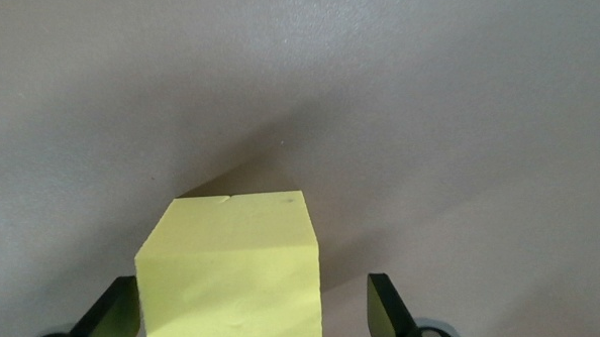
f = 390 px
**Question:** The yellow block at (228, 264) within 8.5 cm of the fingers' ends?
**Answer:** Yep

